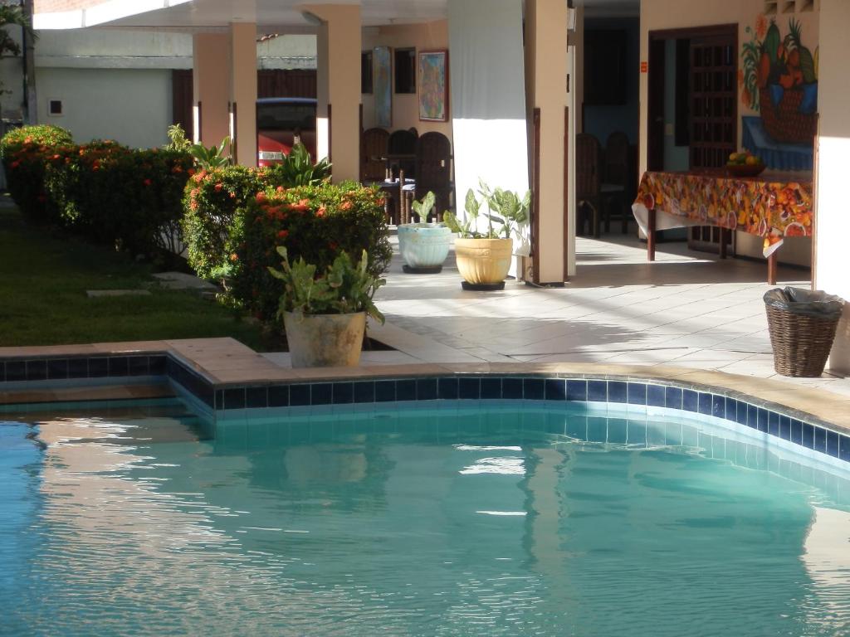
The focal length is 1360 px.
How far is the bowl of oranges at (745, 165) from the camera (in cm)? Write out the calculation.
Edges: (725, 167), (765, 167)
True size ≈ 36.1 cm
Size in the image = 765 − 725 = 40 px
Depth = focal length × true size ÷ size in the image = 1360 × 36.1 ÷ 40 = 1227.4 cm
